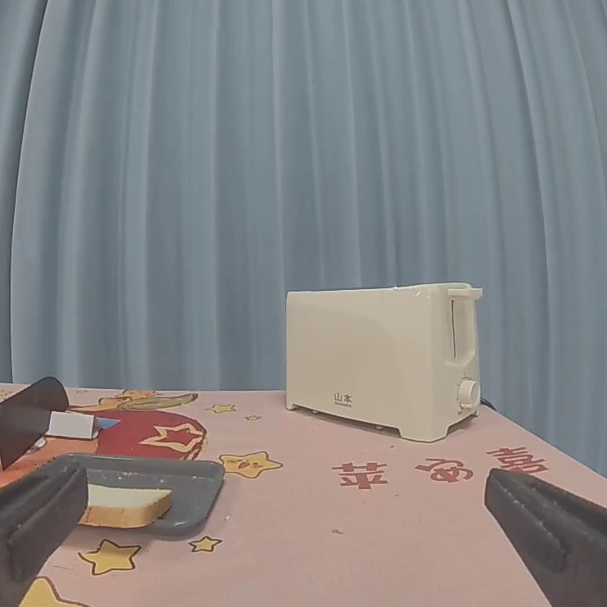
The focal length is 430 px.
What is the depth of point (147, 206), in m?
1.16
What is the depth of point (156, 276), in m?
1.15
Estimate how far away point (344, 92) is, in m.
1.18
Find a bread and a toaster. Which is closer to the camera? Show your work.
Bread: pixel (112, 507), depth ≈ 21.6 cm
Toaster: pixel (391, 354), depth ≈ 43.4 cm
Depths: 21.6 < 43.4
Closer to the camera: bread
